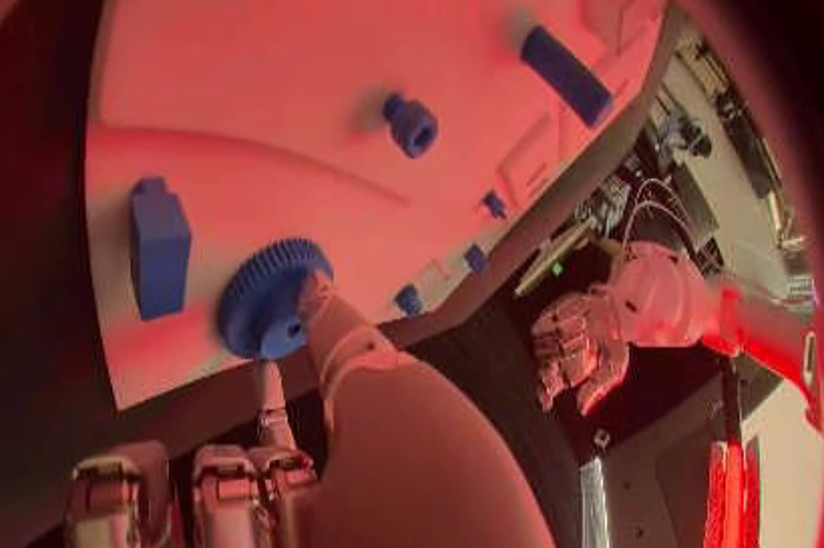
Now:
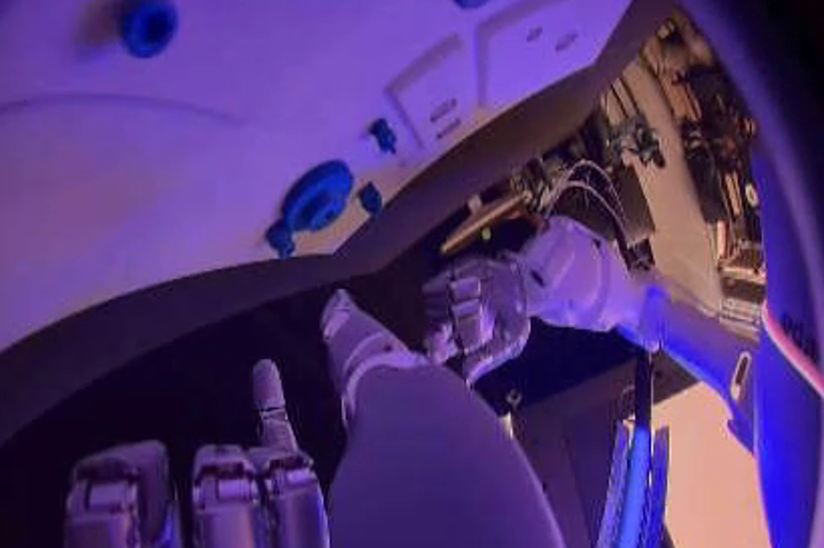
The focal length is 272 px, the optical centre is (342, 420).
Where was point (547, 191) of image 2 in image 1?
[612, 213]
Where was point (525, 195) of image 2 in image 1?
[590, 222]
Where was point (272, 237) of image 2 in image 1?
[401, 300]
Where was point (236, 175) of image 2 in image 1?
[390, 247]
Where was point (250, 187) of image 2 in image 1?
[396, 257]
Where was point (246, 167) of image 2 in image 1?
[398, 240]
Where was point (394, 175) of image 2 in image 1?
[493, 234]
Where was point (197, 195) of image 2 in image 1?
[361, 264]
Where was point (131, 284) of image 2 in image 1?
hidden
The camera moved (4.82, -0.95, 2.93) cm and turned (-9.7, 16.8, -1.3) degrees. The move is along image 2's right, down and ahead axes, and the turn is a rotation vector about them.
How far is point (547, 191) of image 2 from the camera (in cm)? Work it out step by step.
In image 1: (612, 213)
Lens distortion: too large to triangulate
Depth ≈ 91.8 cm
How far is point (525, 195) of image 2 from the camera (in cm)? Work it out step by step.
In image 1: (590, 222)
Lens distortion: too large to triangulate
Depth ≈ 113.9 cm
